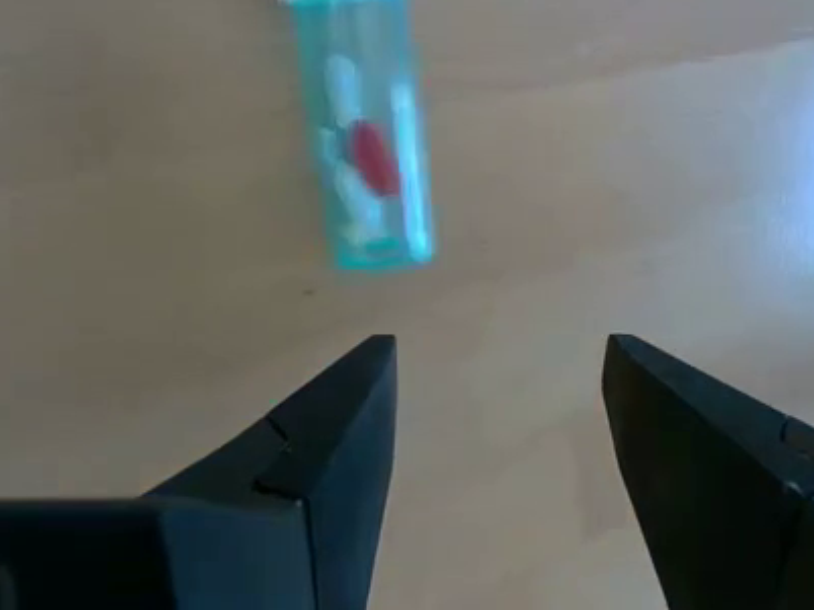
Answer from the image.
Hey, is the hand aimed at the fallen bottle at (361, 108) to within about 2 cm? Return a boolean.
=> false
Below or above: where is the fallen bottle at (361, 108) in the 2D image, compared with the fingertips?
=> above
